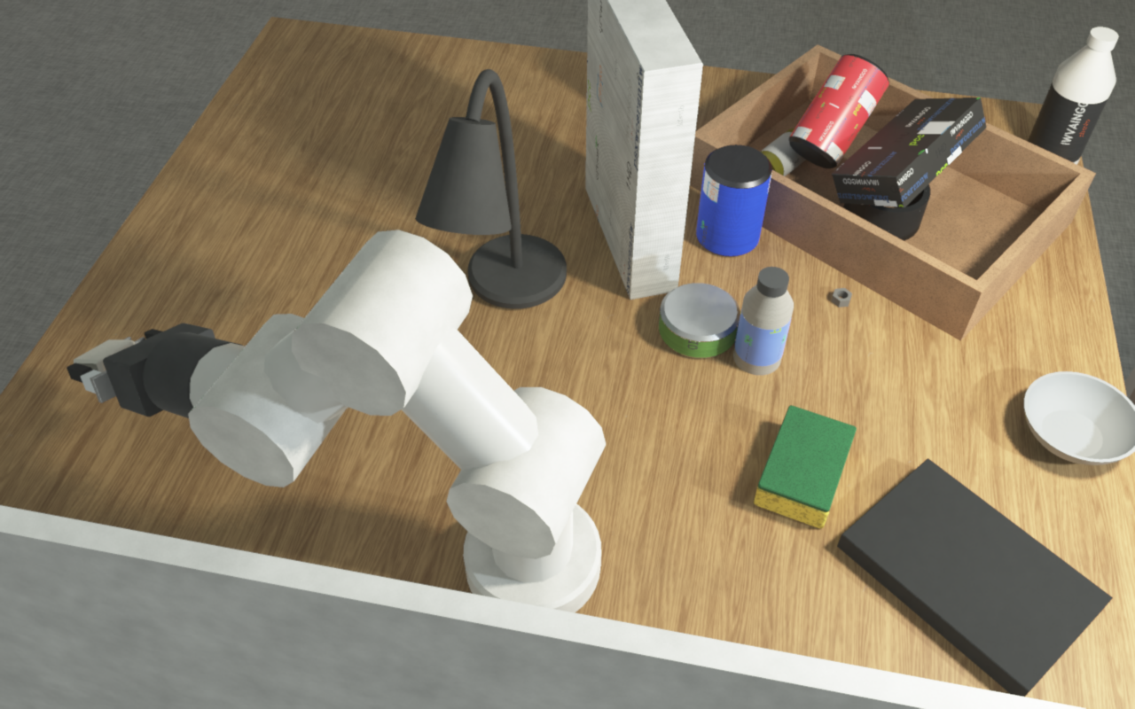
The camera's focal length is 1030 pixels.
### Determine the length of the box at <909, 151>. In mm, please.
Lengthwise, the box at <909, 151> comes in at around 190 mm.

### From this photo, how wide is the can at <839, 111>? In mm, please.
The can at <839, 111> has a width of 64 mm.

### I need the length of the can at <839, 111>. In mm, please.
At its longest, the can at <839, 111> measures roughly 131 mm.

